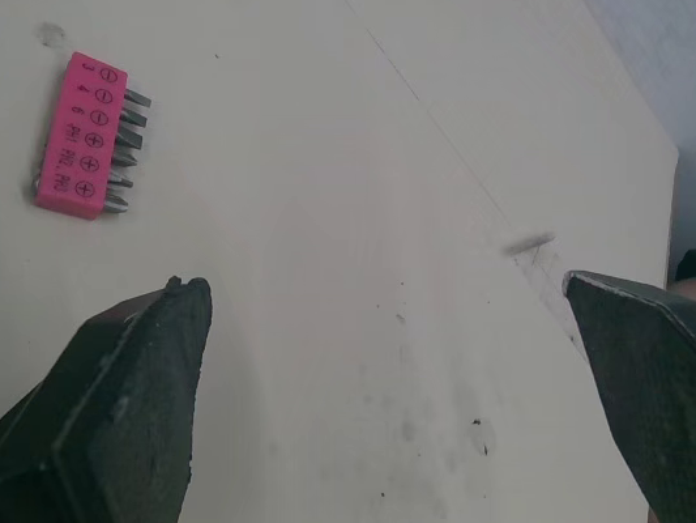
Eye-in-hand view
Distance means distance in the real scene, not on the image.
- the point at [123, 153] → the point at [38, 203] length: 31 millimeters
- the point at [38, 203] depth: 141 millimeters
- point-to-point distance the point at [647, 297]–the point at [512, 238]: 249 millimeters
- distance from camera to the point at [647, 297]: 77 millimeters
